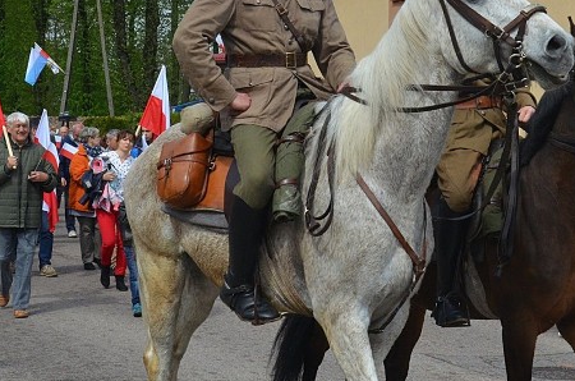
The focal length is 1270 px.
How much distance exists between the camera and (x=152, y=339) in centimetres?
686

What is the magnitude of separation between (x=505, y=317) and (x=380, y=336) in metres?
0.99

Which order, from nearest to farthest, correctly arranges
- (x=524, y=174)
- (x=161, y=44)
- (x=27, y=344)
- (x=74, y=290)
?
1. (x=524, y=174)
2. (x=27, y=344)
3. (x=74, y=290)
4. (x=161, y=44)

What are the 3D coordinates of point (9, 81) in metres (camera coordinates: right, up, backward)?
(-12.60, 4.98, -58.47)

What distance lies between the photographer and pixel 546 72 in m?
4.95

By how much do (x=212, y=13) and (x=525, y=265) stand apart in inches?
78.7

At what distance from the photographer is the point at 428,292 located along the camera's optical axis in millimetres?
6924

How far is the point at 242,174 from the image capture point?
5836mm

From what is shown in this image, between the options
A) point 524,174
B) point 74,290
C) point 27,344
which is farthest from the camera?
point 74,290

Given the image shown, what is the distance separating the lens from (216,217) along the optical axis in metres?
6.35

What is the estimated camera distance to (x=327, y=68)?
6.44 m

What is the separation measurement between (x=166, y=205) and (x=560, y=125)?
209 centimetres

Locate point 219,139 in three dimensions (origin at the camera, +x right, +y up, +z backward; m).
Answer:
(-0.34, 0.25, -6.39)

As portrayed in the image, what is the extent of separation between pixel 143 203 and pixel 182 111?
25.6 inches

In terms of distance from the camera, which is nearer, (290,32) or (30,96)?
(290,32)

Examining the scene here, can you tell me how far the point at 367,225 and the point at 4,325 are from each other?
8720 millimetres

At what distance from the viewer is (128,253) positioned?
15363 millimetres

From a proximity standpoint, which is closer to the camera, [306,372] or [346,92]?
[346,92]

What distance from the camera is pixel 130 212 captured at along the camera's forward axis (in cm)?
709

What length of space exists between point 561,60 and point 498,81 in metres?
0.27

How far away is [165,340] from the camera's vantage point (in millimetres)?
6840

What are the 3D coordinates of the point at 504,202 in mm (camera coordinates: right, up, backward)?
(1127, -64, -6536)

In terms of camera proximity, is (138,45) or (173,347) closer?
(173,347)
